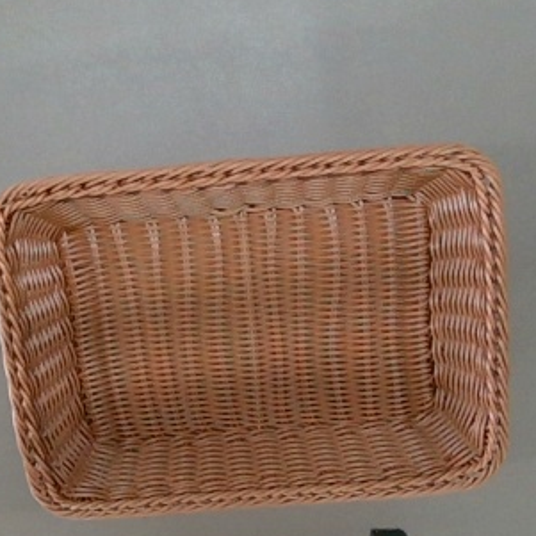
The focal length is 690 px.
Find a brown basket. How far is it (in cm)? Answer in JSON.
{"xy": [234, 333], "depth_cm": 52.5}
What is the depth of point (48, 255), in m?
0.503
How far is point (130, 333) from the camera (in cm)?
52.7
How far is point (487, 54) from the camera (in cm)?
48.9
